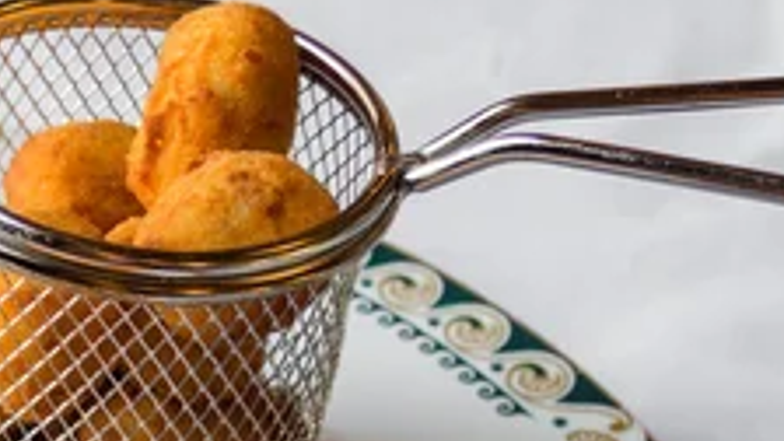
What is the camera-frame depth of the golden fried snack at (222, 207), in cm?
52.8
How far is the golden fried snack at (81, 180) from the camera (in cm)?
56.1
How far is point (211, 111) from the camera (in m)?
0.551
